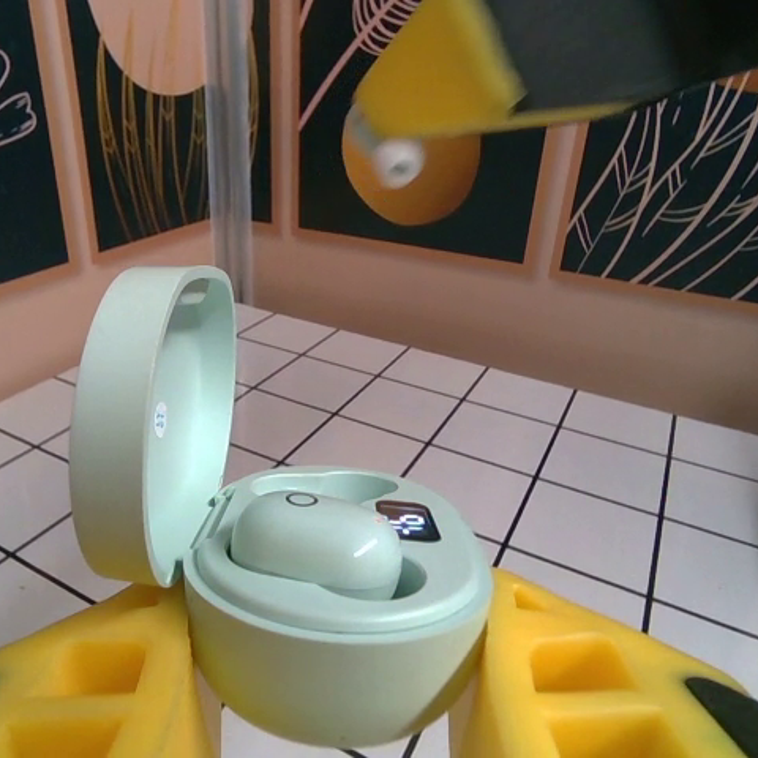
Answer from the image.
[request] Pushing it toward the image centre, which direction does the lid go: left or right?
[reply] right
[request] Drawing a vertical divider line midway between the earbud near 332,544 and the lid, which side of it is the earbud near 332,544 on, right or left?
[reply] right
